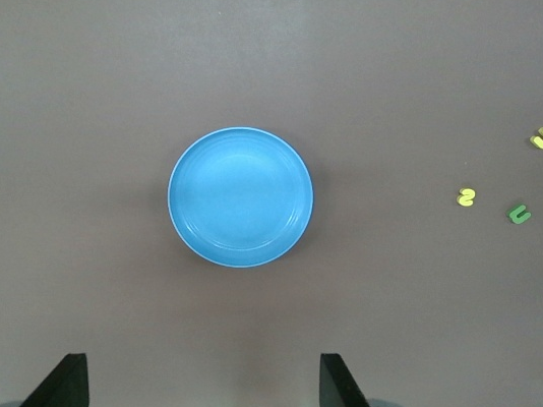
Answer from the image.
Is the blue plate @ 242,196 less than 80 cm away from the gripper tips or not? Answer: Yes.
